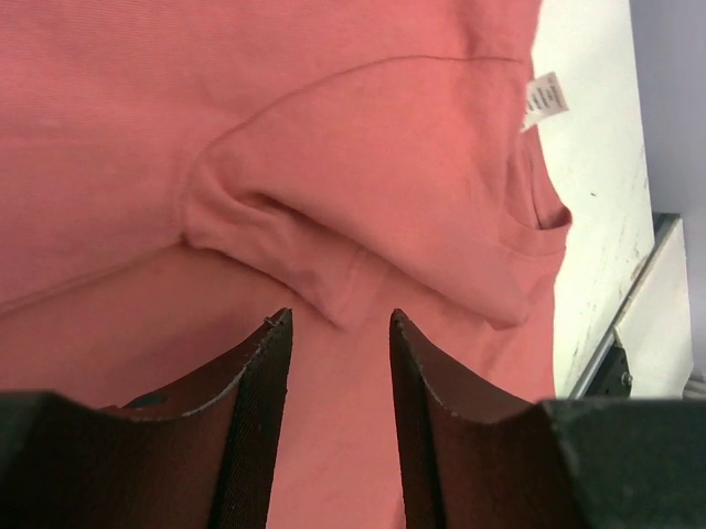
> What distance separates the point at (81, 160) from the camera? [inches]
4.9 inches.
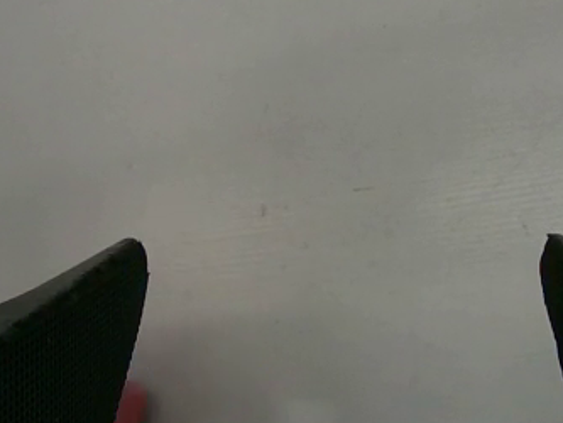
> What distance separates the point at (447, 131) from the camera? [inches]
15.0 inches.
